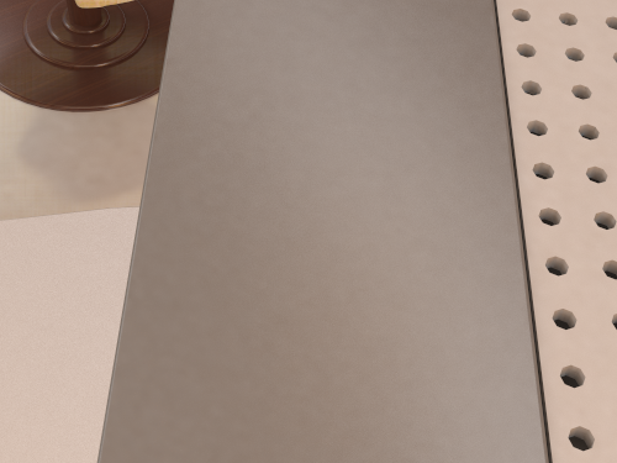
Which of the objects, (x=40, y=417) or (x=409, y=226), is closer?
(x=409, y=226)

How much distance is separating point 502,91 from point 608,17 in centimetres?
5

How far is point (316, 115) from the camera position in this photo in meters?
0.26

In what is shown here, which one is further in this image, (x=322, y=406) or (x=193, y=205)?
(x=193, y=205)

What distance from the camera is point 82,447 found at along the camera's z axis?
58 centimetres

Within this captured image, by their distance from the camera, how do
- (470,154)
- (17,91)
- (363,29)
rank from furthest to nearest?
(17,91)
(363,29)
(470,154)

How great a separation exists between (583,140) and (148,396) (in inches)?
4.9

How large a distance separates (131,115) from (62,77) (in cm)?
17

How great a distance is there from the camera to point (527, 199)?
0.84 feet

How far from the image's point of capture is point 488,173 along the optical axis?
10.1 inches

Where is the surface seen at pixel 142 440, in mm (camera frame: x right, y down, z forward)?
(-31, 39, 211)

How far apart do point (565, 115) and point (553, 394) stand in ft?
0.27

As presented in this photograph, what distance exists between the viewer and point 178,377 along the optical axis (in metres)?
0.22

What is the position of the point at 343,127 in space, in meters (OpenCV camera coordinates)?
(0.01, -0.03, 0.26)

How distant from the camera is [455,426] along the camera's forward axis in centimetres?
22

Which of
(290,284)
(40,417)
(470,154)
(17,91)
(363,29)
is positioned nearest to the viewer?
(290,284)

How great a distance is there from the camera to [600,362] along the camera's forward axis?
230mm

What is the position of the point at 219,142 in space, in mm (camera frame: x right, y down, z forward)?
(-21, -21, 257)

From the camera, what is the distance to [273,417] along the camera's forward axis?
216mm

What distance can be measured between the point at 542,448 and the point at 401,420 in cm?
3

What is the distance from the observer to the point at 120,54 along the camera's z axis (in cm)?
227

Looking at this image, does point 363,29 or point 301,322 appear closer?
point 301,322
